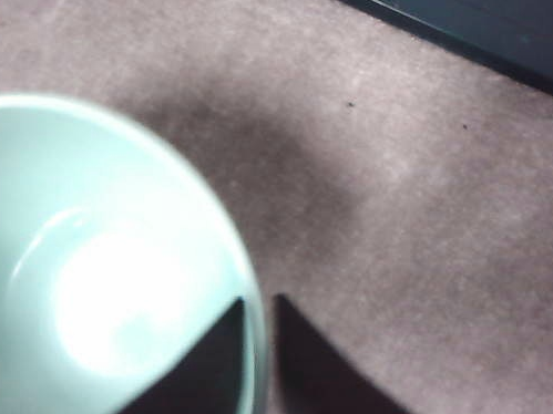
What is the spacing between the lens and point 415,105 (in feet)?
0.501

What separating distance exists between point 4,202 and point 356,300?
10.9 centimetres

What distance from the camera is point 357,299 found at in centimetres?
15.2

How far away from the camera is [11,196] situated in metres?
0.148

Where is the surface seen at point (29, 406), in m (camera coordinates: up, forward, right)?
(-0.061, 0.153, -0.076)

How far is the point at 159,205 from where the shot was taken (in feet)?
0.494

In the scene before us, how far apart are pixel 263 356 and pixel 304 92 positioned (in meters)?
0.089

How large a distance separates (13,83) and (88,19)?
1.40 inches

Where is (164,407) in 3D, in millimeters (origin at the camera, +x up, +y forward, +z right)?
(-30, 76, -17)

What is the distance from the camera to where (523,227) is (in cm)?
14.6

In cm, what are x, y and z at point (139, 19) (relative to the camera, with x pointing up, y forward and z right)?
(6.5, 17.0, -4.7)

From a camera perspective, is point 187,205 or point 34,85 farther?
point 34,85

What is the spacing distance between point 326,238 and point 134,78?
0.278 ft

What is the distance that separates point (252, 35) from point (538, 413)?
0.140 metres

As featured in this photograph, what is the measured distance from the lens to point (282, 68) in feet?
0.526

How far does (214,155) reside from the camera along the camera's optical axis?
16.2cm

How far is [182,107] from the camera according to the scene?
16.5cm

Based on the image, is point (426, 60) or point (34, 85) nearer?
point (426, 60)

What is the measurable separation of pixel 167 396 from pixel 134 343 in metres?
0.087

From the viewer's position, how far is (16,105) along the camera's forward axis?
118 mm
